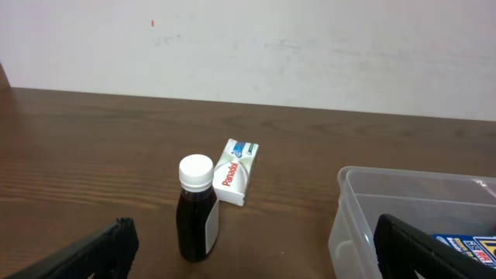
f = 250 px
- If the items were numbered upward starting from the bottom of the picture, which of the bottle @ [197, 213] or the white cap @ [195, 165] gets the smaller number?
= the bottle
- The container @ [443, 202] sits toward which compass direction, east or west, if this photo was taken with the camera level and looking north?
= east
- Suppose the right side of the image were blacked out. Would the part of the container @ [443, 202] be hidden?
= yes
- Would packing the bottle @ [197, 213] away shrink the tally of items right of the gripper in the camera's view?
= no
- Rejecting the object shown higher in the frame, which of the bottle @ [197, 213] or the white cap @ [195, 165] would be chosen?
= the bottle
